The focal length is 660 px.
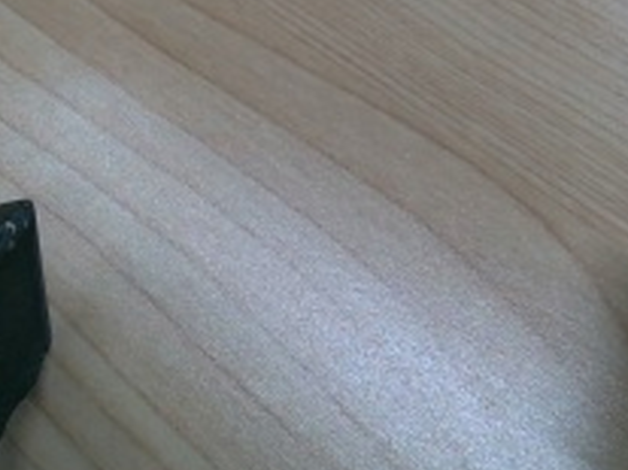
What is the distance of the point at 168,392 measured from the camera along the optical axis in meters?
0.096

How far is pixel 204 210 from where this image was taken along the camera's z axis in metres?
0.107

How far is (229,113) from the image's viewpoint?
0.114 m

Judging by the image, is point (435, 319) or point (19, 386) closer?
point (19, 386)

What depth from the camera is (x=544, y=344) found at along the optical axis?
0.327 feet

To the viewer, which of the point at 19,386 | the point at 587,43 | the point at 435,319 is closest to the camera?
the point at 19,386

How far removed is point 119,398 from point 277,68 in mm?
62

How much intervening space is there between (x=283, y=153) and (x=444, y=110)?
1.16 inches

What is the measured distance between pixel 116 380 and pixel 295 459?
0.092 ft

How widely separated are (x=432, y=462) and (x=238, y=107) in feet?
0.213

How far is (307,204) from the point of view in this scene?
10.8cm

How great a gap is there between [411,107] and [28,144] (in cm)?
6.7

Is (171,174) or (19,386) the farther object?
(171,174)

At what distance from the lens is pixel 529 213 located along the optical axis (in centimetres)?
10.8

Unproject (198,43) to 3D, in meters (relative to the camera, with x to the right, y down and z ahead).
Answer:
(-0.022, -0.036, 0.120)

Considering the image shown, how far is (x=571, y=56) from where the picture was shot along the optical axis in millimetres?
120

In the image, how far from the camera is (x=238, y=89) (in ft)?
0.382

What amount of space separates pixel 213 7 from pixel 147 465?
0.082m

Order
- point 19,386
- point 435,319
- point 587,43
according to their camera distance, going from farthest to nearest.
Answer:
point 587,43, point 435,319, point 19,386

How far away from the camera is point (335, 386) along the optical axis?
0.097 metres

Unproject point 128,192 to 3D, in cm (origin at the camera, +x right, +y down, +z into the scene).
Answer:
(-3.1, -0.7, 10.8)

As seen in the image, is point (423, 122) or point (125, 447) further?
point (423, 122)

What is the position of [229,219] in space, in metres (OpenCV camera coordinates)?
(-0.014, -0.003, 0.107)
